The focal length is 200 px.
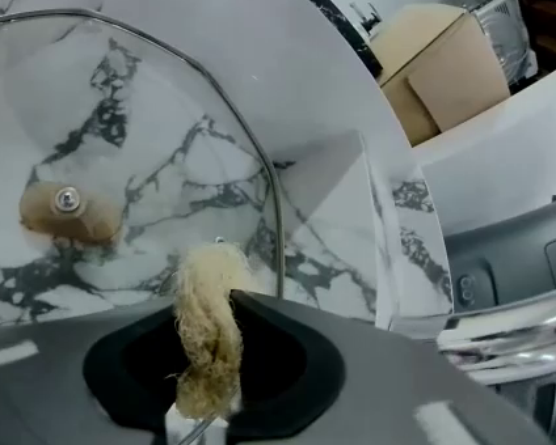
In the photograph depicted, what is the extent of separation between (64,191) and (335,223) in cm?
21.0

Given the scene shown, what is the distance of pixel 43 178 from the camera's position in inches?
2.99

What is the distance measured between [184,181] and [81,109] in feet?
0.40

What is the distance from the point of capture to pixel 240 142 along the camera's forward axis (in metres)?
0.24

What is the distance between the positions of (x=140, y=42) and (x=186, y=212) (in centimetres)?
20.6

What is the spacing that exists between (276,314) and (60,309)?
13.8 centimetres

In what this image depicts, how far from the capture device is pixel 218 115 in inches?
8.51

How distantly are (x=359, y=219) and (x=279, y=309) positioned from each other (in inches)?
3.55

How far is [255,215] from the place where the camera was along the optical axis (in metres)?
0.24

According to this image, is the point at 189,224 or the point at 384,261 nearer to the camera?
the point at 384,261

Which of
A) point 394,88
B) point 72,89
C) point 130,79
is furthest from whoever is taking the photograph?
point 394,88

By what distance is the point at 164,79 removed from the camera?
0.17 metres

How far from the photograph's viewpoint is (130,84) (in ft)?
0.45

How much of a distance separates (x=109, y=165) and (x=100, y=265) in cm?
8.2

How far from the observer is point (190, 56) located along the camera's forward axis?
0.498ft

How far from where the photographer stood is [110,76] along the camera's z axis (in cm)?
12.1

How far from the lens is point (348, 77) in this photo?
0.16 meters

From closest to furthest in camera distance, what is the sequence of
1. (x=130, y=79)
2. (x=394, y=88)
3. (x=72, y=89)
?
1. (x=72, y=89)
2. (x=130, y=79)
3. (x=394, y=88)

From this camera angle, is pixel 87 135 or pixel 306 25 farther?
pixel 306 25

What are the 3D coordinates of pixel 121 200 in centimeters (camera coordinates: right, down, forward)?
(-12.2, -1.5, 12.4)

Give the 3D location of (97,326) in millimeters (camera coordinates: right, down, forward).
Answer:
(-65, 44, 52)

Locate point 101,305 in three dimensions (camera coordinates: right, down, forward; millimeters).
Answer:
(-117, 64, 99)

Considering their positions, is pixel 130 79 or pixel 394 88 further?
pixel 394 88
